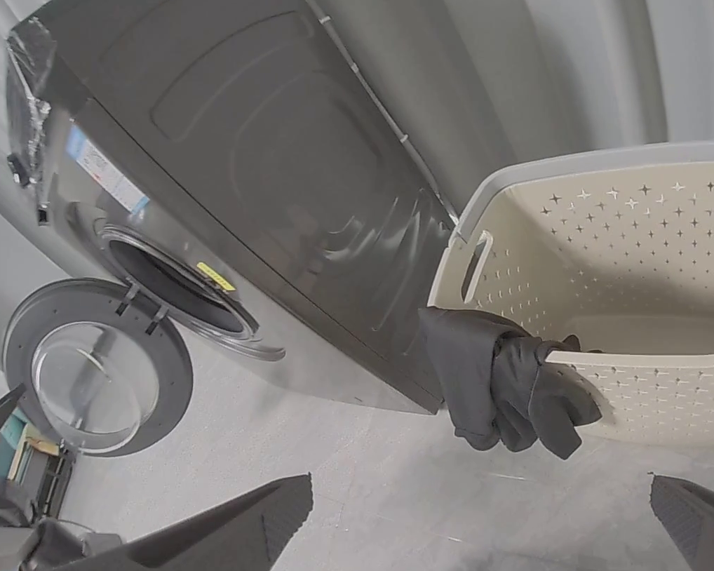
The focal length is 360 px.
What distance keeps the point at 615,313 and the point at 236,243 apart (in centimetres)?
61.7

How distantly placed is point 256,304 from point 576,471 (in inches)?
21.26

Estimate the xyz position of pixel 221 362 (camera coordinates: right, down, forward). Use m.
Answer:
(-0.562, 0.303, 1.503)

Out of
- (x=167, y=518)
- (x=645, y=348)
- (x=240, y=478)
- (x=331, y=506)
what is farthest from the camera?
(x=167, y=518)

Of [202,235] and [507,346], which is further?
[202,235]

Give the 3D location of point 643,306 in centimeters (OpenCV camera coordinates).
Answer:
(48.2, 3.5, 49.2)

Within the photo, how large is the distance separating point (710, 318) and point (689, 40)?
1.612ft

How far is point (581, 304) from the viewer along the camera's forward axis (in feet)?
1.906

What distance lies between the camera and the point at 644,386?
27.1cm

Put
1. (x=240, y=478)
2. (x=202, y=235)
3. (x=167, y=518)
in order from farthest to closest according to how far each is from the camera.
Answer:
(x=167, y=518) → (x=240, y=478) → (x=202, y=235)

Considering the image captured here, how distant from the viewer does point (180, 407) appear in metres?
0.894

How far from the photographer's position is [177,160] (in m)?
0.389

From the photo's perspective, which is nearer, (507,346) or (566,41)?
(507,346)

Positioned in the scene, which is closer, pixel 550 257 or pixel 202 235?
pixel 202 235

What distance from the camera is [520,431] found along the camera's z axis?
0.380 metres

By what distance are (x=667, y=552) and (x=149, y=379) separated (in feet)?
3.432

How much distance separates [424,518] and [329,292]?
1.453 ft

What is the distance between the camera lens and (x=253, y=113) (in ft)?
1.491

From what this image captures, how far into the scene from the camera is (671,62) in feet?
1.392

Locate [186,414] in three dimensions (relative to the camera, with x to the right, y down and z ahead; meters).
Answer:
(-0.720, 0.511, 1.463)

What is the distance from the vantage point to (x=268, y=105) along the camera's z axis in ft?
1.536

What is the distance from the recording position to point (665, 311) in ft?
1.521

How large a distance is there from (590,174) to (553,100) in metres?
0.358
